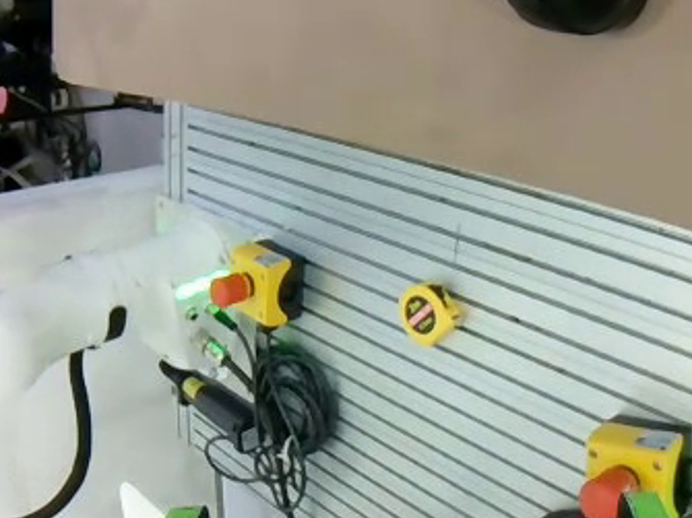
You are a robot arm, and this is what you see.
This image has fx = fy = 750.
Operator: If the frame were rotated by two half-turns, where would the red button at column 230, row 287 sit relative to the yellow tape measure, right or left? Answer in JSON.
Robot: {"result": "left"}
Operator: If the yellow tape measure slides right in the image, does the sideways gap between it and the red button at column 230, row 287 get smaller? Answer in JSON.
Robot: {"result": "no"}
